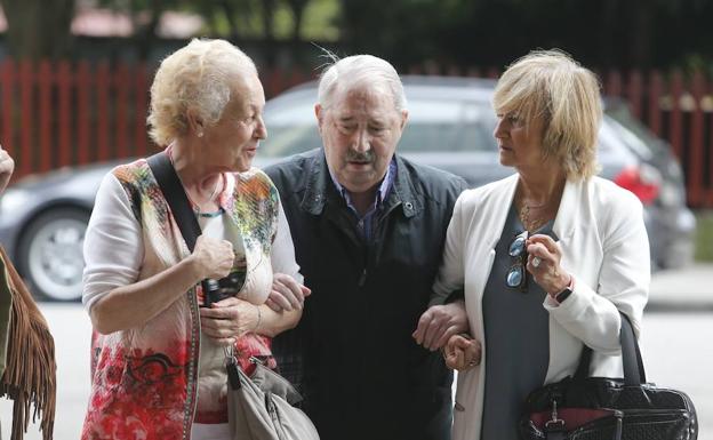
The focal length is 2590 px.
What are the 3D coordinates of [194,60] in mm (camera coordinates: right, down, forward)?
(-370, -366, 5938)

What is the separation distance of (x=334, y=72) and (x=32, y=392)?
4.44 ft

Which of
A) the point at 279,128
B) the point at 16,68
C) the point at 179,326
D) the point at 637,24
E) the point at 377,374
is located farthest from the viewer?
the point at 637,24

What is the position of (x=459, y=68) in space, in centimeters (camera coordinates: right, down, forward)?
(152, -224, 3815)

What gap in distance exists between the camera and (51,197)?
21.0 metres

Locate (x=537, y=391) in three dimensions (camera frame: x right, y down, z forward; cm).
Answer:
(44, 41, 627)

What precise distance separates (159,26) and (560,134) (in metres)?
35.2

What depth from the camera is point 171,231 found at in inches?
232

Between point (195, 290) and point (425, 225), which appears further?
point (425, 225)

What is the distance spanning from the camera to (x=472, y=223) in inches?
265

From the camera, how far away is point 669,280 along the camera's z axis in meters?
24.5

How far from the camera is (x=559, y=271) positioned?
239 inches

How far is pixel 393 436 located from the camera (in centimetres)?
705

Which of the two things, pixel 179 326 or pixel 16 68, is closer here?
pixel 179 326

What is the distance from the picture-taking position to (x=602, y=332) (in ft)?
20.2

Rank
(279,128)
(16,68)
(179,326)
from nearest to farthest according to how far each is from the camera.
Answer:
1. (179,326)
2. (279,128)
3. (16,68)

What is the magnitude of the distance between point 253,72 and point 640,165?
13.6 m

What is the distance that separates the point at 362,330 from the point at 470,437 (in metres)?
0.60

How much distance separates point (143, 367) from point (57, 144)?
25.2m

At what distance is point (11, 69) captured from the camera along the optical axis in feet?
99.2

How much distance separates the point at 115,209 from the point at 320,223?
1.25 meters

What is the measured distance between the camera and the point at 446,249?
22.8 feet

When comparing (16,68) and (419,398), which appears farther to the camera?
(16,68)
